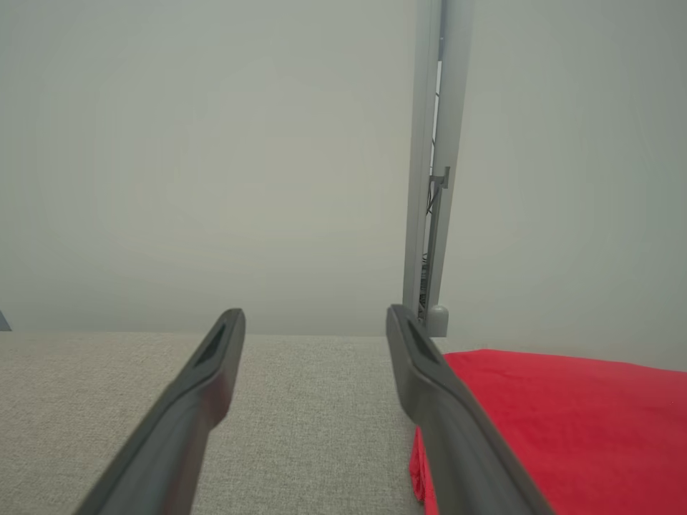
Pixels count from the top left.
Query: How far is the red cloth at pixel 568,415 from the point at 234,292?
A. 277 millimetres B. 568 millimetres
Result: B
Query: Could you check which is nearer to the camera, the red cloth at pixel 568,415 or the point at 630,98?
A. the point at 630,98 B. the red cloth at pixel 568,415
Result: B
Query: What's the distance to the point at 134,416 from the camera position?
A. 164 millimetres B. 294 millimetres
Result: B
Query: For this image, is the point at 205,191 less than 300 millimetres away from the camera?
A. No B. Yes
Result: A
